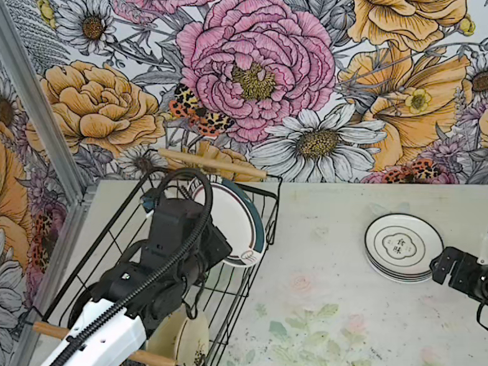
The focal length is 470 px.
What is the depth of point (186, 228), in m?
0.579
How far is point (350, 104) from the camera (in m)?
1.091
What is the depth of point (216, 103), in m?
1.083
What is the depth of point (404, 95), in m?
1.074
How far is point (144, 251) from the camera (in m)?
0.580
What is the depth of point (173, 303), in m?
0.565
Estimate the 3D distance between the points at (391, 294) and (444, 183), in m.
0.423
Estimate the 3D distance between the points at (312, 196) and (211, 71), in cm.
39.9
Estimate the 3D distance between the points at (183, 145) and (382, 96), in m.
0.493
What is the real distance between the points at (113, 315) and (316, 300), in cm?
58.6
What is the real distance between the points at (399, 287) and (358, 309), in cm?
11.3
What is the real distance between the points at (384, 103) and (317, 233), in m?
0.341
